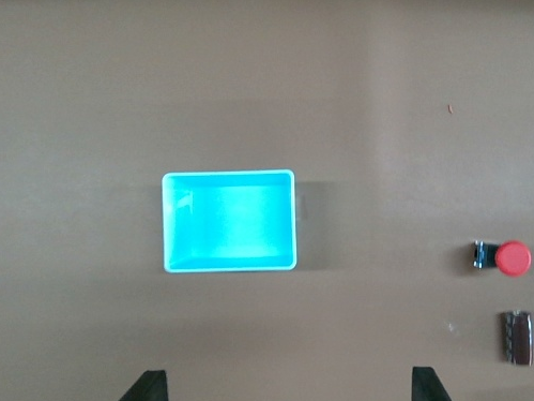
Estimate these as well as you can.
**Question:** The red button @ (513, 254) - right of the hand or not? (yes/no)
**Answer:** Yes.

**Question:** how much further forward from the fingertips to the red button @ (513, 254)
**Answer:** 283 millimeters.

